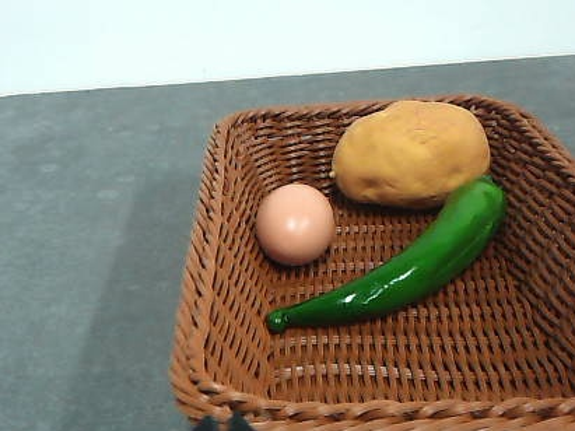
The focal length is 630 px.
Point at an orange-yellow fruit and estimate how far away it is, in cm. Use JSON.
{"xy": [412, 153], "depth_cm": 36.3}
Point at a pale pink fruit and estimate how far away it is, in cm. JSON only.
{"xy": [297, 223], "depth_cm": 33.7}
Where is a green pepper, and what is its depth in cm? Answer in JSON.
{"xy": [403, 273], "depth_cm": 31.0}
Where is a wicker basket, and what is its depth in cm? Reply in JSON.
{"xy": [227, 279], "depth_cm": 28.6}
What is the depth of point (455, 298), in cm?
32.8
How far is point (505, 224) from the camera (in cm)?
35.9
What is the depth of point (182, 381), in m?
0.216
